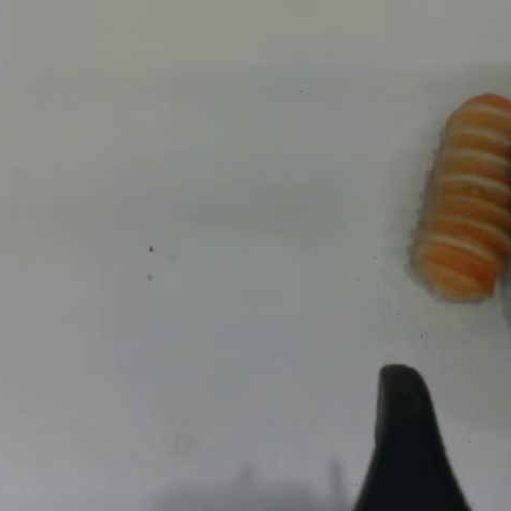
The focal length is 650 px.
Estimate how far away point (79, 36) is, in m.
0.50
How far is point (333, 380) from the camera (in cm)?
41.9
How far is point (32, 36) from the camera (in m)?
0.50
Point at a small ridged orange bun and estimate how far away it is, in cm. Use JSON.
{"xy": [473, 196], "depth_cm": 41.6}
